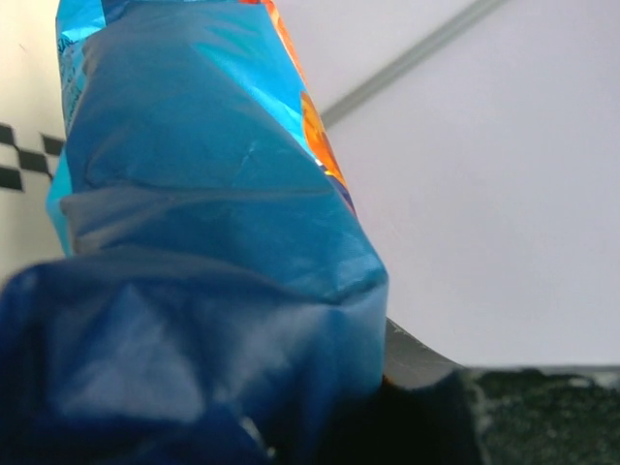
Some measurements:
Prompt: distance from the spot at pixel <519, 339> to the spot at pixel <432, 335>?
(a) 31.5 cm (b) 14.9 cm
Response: b

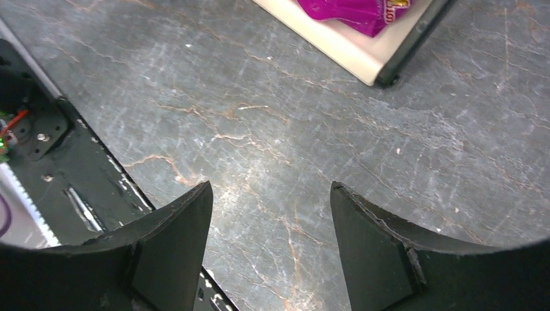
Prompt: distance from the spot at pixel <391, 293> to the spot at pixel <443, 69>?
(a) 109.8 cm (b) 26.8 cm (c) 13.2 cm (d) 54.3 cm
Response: b

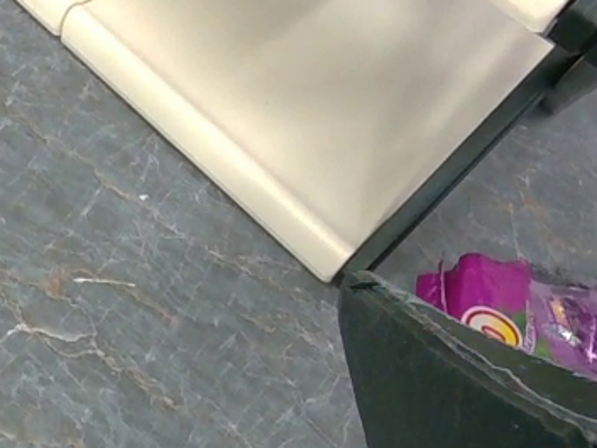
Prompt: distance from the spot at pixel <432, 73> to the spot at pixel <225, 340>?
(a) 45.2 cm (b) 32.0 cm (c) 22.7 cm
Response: c

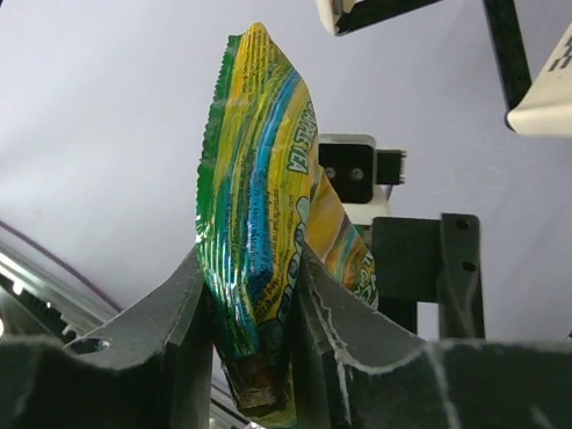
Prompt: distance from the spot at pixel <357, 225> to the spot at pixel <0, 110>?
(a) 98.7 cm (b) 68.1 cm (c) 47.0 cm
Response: b

